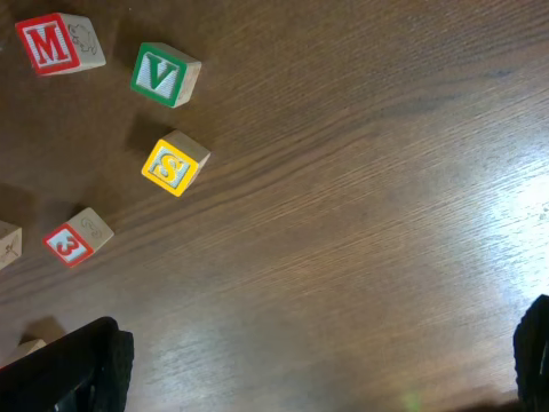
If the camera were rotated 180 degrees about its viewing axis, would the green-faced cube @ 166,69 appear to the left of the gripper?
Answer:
no
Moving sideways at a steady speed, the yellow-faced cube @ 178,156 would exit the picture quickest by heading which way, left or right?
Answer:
left
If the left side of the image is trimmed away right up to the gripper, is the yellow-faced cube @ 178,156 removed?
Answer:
yes
